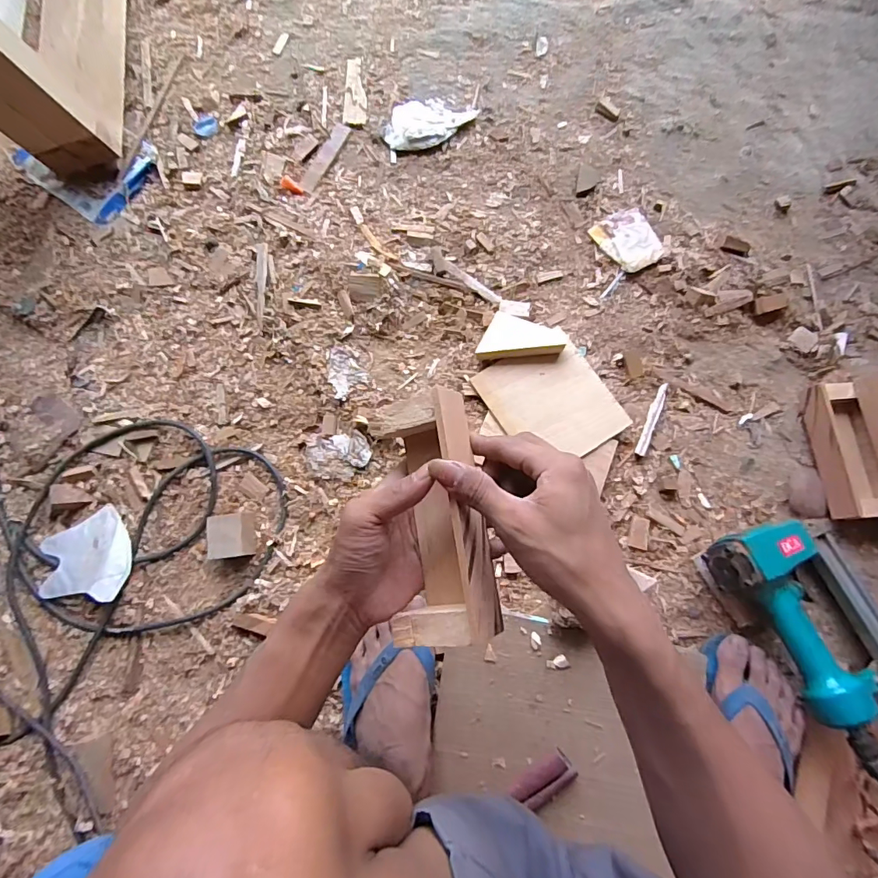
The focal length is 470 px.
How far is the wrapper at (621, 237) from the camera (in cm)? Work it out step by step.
Opposite edges: (609, 215), (645, 268)
Physical size ≈ 9.2 cm
Size in pixels = √((645 - 609)² + (268 - 215)²) = 64 px
Distance from the camera = focal length × physical size / size in pixels = 470 × 9.2 / 64 = 67.6 cm
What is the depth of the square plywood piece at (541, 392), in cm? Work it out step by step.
Opposite edges: (511, 362), (582, 457)
Physical size ≈ 15.3 cm
Size in pixels = √((582 - 511)² + (457 - 362)²) = 119 px
Distance from the camera = focal length × physical size / size in pixels = 470 × 15.3 / 119 = 60.4 cm
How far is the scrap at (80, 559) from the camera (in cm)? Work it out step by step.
Opposite edges: (105, 504), (105, 603)
Physical size ≈ 12.1 cm
Size in pixels = 603 - 504 = 99 px
Distance from the camera = focal length × physical size / size in pixels = 470 × 12.1 / 99 = 57.4 cm
